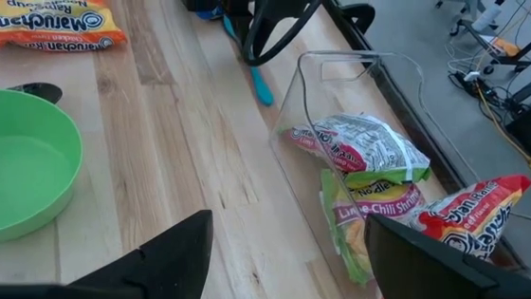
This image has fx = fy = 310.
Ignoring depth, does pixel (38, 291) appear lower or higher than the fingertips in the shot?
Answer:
lower
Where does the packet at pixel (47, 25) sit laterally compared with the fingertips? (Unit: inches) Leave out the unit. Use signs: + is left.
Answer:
+8.9
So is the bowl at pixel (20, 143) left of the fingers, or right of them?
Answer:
left
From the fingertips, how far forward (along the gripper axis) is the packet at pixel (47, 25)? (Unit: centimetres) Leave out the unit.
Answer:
24.5
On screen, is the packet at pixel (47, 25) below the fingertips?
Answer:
no
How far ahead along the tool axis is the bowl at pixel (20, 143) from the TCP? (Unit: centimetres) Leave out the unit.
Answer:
15.9
